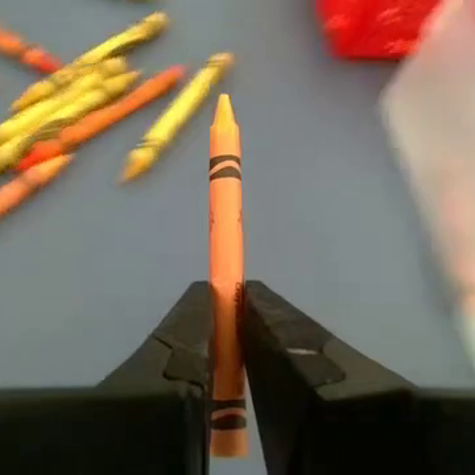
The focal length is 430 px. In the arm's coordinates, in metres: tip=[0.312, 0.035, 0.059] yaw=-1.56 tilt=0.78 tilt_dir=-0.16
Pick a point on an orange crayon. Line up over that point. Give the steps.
Orange crayon: pixel (228, 436)
Where the gripper would land: (189, 349)
Error right in the image ~ -0.003 m
Error up in the image ~ -0.029 m
Image right, in the arm's axes = (cos(yaw), sin(yaw)) = (cos(-1.56), sin(-1.56)) = (0.011, -1.000)
Image up, in the arm's axes = (-sin(yaw), cos(yaw)) = (1.000, 0.011)
Move = error right * image right + error up * image up = -0.003 * (0.011, -1.000) + (-0.029) * (1.000, 0.011) = (-0.029, 0.003) m
Goal = tip + move = (0.312, 0.035) + (-0.029, 0.003) = (0.283, 0.038) m
Length of the move = sqrt((-0.029)**2 + 0.003**2) = 0.029 m
Lined up before moving (within 0.02 m)? 0.029 >= 0.02, so no
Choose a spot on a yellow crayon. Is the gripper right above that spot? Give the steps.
Yellow crayon: pixel (5, 156)
Where the gripper would land: (189, 349)
Error right in the image ~ -0.079 m
Error up in the image ~ 0.074 m
Image right, in the arm's axes = (cos(yaw), sin(yaw)) = (cos(-1.56), sin(-1.56)) = (0.011, -1.000)
Image up, in the arm's axes = (-sin(yaw), cos(yaw)) = (1.000, 0.011)
Move = error right * image right + error up * image up = -0.079 * (0.011, -1.000) + 0.074 * (1.000, 0.011) = (0.073, 0.080) m
Goal = tip + move = (0.312, 0.035) + (0.073, 0.080) = (0.385, 0.115) m
Length of the move = sqrt(0.073**2 + 0.080**2) = 0.108 m
Lined up (within 0.02 m)? 0.108 >= 0.02, so no
